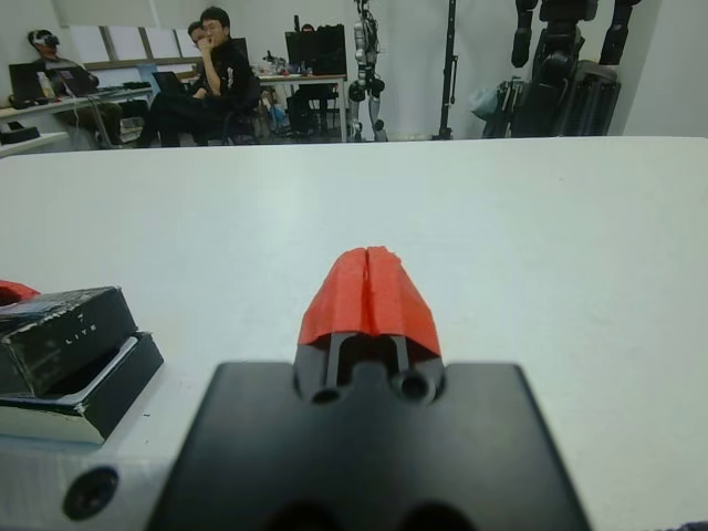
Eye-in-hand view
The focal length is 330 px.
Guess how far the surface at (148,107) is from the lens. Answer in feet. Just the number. 8.0
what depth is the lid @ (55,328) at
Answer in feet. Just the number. 0.4
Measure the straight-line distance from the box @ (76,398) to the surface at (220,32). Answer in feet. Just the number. 9.3
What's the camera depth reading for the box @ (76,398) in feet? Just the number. 0.4
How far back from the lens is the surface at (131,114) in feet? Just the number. 8.6
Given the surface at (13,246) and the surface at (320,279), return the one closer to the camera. surface at (320,279)
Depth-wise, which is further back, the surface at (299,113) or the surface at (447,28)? surface at (299,113)
